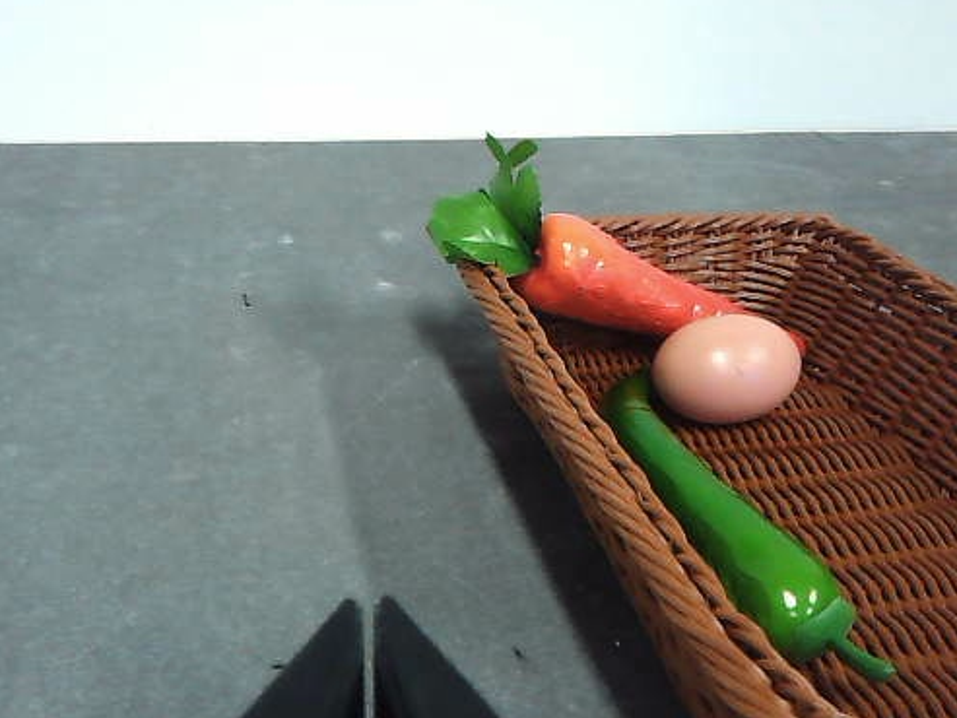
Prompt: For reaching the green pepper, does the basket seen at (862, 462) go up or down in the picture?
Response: Down

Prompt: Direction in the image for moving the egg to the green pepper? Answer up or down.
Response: Down

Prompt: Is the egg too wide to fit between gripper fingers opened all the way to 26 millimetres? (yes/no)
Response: Yes

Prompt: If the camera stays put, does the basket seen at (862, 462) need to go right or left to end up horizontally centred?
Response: Left

